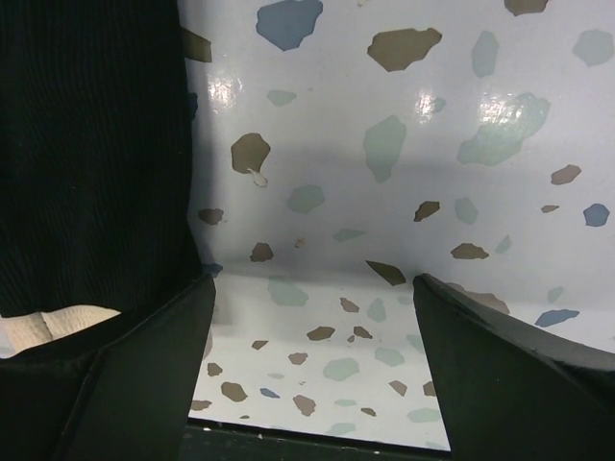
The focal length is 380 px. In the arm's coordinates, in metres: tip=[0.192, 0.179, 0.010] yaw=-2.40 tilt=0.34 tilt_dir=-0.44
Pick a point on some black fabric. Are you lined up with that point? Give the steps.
Black fabric: at (97, 143)
Spot straight below the gripper: (313, 272)
Error right in the image ≈ -0.063 m
Error up in the image ≈ 0.058 m
Image right, in the arm's axes = (cos(yaw), sin(yaw)) = (cos(-2.40), sin(-2.40)) = (-0.737, -0.675)
Image up, in the arm's axes = (-sin(yaw), cos(yaw)) = (0.675, -0.737)
Move = error right · image right + error up · image up = -0.063 · (-0.737, -0.675) + 0.058 · (0.675, -0.737) = (0.086, 0.000) m
Target = tip + move = (0.192, 0.179) + (0.086, 0.000) = (0.278, 0.179) m
Length of the move = √(0.086² + 0.000²) = 0.086 m
Lined up (within 0.02 m)? 0.086 ≥ 0.02, so no
